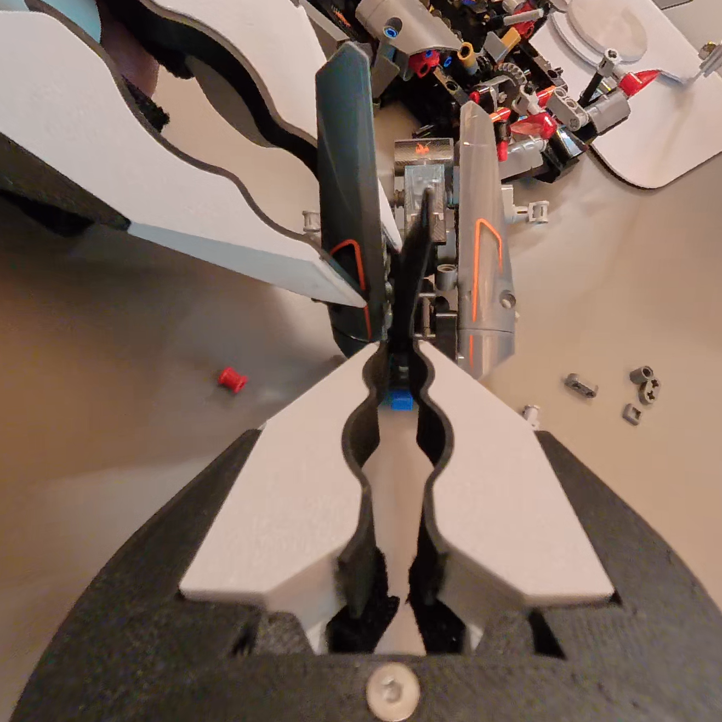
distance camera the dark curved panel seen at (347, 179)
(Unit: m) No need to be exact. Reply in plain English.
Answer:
The dark curved panel seen at (347, 179) sits 0.12 metres from the camera.
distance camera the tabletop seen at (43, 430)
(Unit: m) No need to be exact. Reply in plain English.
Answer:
The tabletop seen at (43, 430) sits 0.15 metres from the camera.
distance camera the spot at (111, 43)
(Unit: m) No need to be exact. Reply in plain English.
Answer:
The spot at (111, 43) sits 0.14 metres from the camera.
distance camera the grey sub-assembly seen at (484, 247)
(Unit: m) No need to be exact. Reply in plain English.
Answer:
The grey sub-assembly seen at (484, 247) sits 0.16 metres from the camera.
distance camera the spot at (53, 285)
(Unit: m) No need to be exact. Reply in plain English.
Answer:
The spot at (53, 285) sits 0.17 metres from the camera.
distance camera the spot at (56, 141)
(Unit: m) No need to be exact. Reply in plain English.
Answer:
The spot at (56, 141) sits 0.10 metres from the camera.
